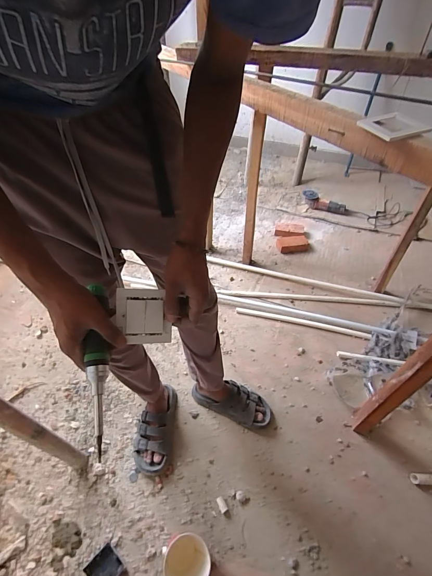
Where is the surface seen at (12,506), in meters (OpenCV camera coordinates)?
(-0.559, 0.600, 0.827)

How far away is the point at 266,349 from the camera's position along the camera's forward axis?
1.187 m

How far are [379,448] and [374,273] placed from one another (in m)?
0.806

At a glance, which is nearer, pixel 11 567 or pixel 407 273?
pixel 11 567

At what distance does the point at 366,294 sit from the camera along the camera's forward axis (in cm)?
136.2

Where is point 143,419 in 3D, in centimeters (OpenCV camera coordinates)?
(-22.6, 40.9, 93.7)

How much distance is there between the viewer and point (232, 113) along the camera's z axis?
0.420 metres

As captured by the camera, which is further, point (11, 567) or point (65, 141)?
point (11, 567)

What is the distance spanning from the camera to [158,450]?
2.914 ft

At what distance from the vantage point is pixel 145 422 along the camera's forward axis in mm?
920

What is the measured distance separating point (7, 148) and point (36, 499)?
921mm

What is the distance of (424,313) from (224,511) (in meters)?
1.126

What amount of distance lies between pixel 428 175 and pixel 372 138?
11.6 centimetres

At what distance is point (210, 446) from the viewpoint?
94.2 centimetres

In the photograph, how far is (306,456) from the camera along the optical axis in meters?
0.924

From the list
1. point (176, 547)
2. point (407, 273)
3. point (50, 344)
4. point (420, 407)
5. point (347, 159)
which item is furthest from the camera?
point (347, 159)

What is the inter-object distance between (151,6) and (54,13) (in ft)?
0.248

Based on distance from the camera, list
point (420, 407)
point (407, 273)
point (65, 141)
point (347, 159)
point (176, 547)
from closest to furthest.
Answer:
1. point (65, 141)
2. point (176, 547)
3. point (420, 407)
4. point (407, 273)
5. point (347, 159)

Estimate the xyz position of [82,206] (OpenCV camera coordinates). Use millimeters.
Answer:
(-214, -130, 482)

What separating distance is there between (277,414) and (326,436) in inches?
6.40

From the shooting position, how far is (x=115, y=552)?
75.7 cm

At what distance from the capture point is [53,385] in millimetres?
1082
